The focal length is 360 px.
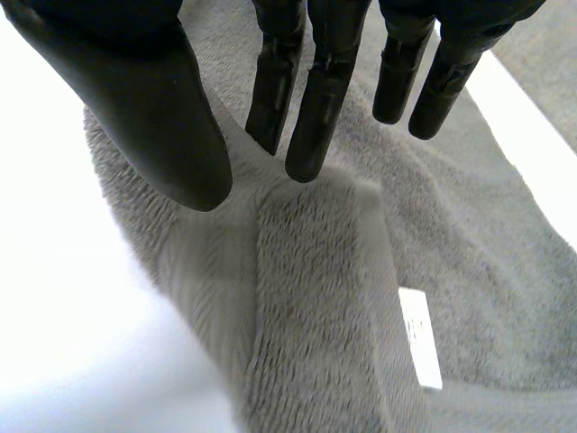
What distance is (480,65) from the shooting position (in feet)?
2.135

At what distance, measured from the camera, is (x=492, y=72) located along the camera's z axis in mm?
652

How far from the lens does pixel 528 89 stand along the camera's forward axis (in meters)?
0.655

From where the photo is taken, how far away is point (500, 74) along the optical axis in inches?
25.98

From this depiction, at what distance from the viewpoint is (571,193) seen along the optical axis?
0.495m

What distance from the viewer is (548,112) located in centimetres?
62.0

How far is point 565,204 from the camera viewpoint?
0.474 metres

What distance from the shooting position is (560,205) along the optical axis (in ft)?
1.540

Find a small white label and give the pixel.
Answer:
(418,335)
